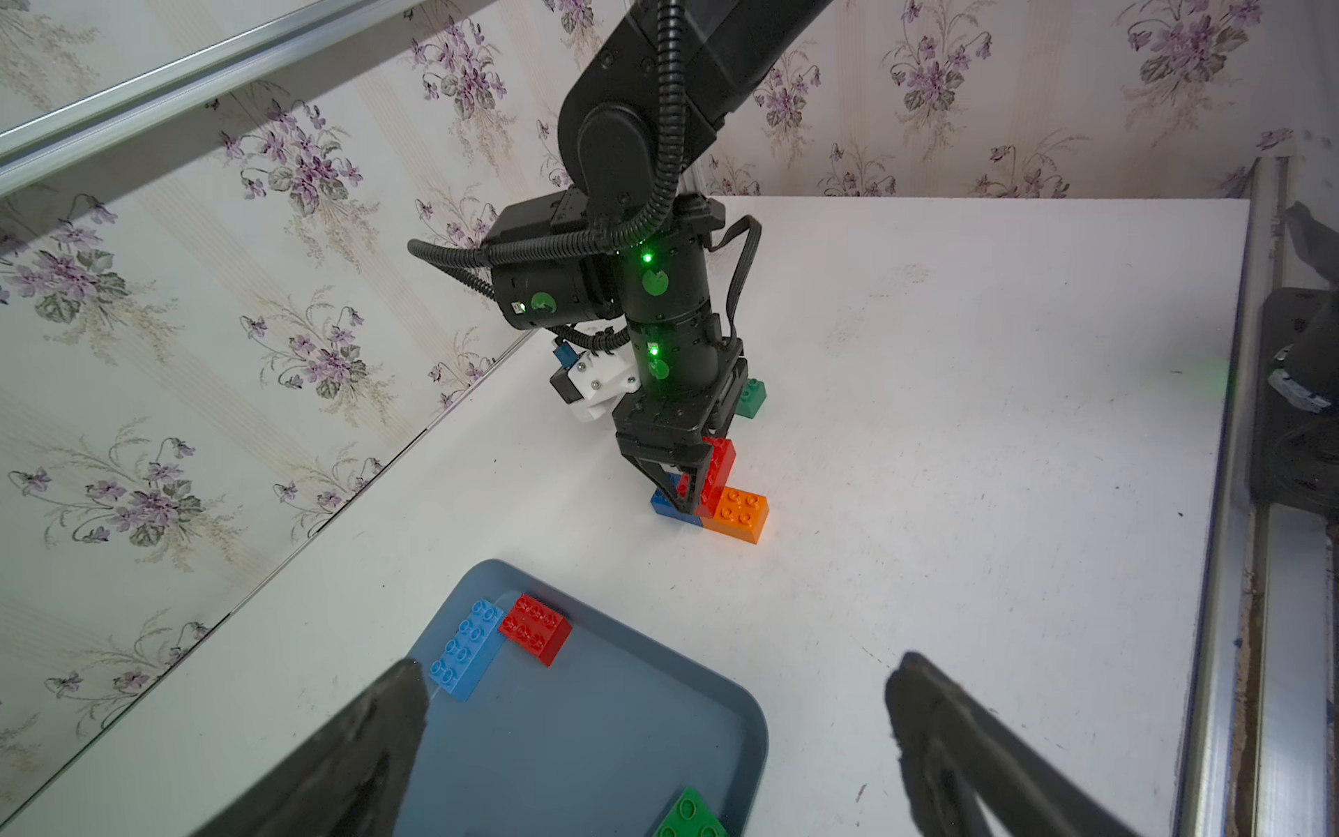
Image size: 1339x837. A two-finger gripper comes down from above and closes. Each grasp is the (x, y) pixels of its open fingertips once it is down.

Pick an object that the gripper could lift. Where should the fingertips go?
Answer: [[513, 678], [563, 570]]

